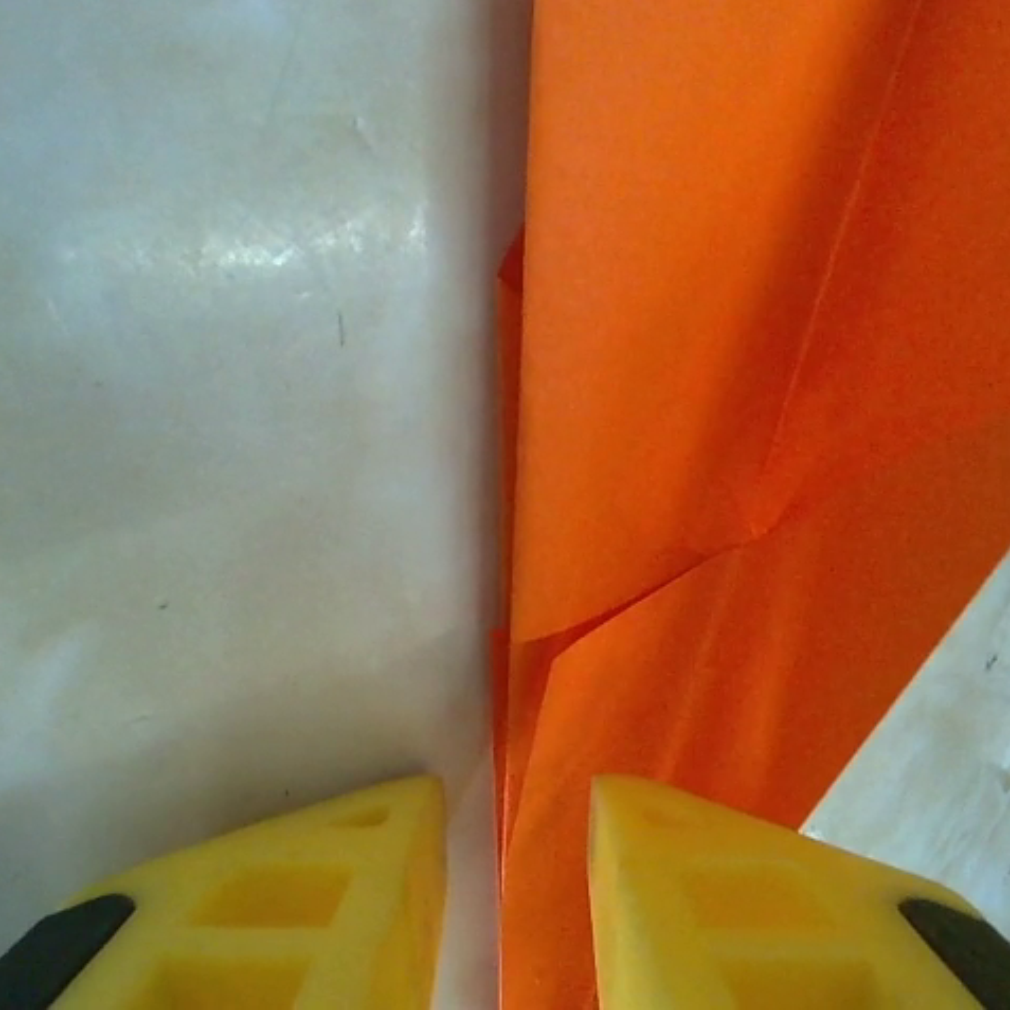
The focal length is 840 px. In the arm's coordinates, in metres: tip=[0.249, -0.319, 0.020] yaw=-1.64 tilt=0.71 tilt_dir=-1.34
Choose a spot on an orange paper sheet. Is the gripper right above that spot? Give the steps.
Orange paper sheet: at (826, 312)
Going straight down, the gripper lands at: (500, 801)
Offset right in the image ≈ 0.049 m
Offset up in the image ≈ 0.055 m
Image right, in the arm's axes = (cos(yaw), sin(yaw)) = (cos(-1.64), sin(-1.64)) = (-0.069, -0.998)
Image up, in the arm's axes = (-sin(yaw), cos(yaw)) = (0.998, -0.069)
Move = offset right × image right + offset up × image up = 0.049 × (-0.069, -0.998) + 0.055 × (0.998, -0.069) = (0.052, -0.053) m
Goal = tip + move = (0.249, -0.319) + (0.052, -0.053) = (0.301, -0.372) m
Length of the move = √(0.052² + (-0.053)²) = 0.074 m
Lined up (within 0.02 m)? 0.074 ≥ 0.02, so no
